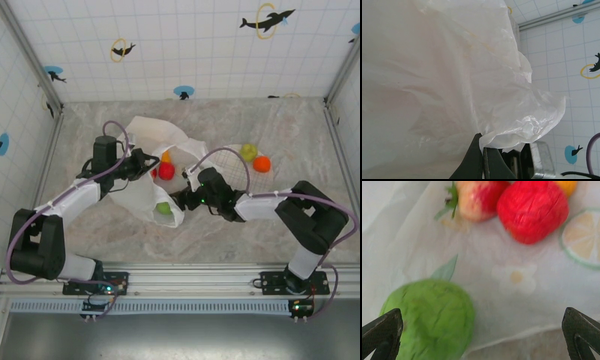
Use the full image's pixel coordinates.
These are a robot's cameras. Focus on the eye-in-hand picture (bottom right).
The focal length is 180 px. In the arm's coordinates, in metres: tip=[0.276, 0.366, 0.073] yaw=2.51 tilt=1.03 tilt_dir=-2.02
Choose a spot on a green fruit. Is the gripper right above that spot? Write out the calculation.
Green fruit: at (428, 320)
Going straight down, the gripper lands at: (504, 332)
Error right in the picture ~ -0.038 m
Error up in the picture ~ 0.001 m
Picture right, in the arm's axes = (cos(yaw), sin(yaw)) = (cos(2.51), sin(2.51)) = (-0.807, 0.590)
Picture up, in the arm's axes = (-sin(yaw), cos(yaw)) = (-0.590, -0.807)
Move = error right * picture right + error up * picture up = -0.038 * (-0.807, 0.590) + 0.001 * (-0.590, -0.807) = (0.030, -0.023) m
Target = tip + move = (0.276, 0.366) + (0.030, -0.023) = (0.306, 0.343) m
Length of the move = sqrt(0.030**2 + (-0.023)**2) = 0.038 m
Lined up (within 0.02 m)? 0.038 >= 0.02, so no
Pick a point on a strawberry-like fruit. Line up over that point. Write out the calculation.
Strawberry-like fruit: at (477, 194)
Going straight down, the gripper lands at: (504, 332)
Error right in the picture ~ -0.011 m
Error up in the picture ~ 0.125 m
Picture right, in the arm's axes = (cos(yaw), sin(yaw)) = (cos(2.51), sin(2.51)) = (-0.807, 0.590)
Picture up, in the arm's axes = (-sin(yaw), cos(yaw)) = (-0.590, -0.807)
Move = error right * picture right + error up * picture up = -0.011 * (-0.807, 0.590) + 0.125 * (-0.590, -0.807) = (-0.065, -0.107) m
Target = tip + move = (0.276, 0.366) + (-0.065, -0.107) = (0.211, 0.259) m
Length of the move = sqrt((-0.065)**2 + (-0.107)**2) = 0.125 m
Lined up to begin with (within 0.02 m)? 0.125 >= 0.02, so no
